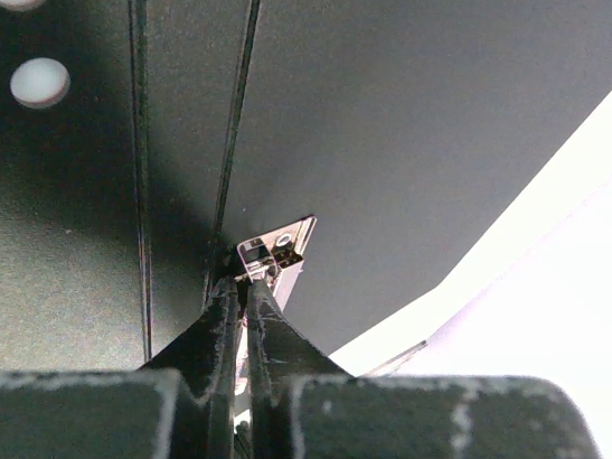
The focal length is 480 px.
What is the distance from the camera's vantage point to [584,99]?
0.815 feet

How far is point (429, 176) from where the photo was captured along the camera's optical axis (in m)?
0.189

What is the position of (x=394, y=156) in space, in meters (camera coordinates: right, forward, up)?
(0.027, 0.153, 0.023)

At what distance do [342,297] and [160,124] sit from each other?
0.579 feet

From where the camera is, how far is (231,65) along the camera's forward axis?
8.1cm

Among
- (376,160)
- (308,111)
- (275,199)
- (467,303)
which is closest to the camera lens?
(308,111)

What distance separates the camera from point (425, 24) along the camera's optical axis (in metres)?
0.111

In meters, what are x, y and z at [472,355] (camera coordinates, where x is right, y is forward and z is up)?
(0.231, 0.706, -0.176)

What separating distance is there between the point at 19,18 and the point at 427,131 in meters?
0.126

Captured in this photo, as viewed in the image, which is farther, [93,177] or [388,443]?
[93,177]

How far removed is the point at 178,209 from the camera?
4.02 inches

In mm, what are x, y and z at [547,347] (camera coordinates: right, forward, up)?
(302, 645, -149)

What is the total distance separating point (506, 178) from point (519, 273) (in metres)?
0.425

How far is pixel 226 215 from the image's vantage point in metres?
0.116

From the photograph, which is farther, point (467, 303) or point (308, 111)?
point (467, 303)

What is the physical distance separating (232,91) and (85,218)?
0.036 metres

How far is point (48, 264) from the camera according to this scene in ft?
0.289

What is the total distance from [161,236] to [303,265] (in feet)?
0.256

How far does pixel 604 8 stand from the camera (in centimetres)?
17.6

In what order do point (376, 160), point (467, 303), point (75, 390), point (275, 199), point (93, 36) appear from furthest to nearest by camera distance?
point (467, 303)
point (376, 160)
point (275, 199)
point (93, 36)
point (75, 390)

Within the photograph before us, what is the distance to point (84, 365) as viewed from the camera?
0.425 feet

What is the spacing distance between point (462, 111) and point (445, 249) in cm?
16.6

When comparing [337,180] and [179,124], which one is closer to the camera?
[179,124]
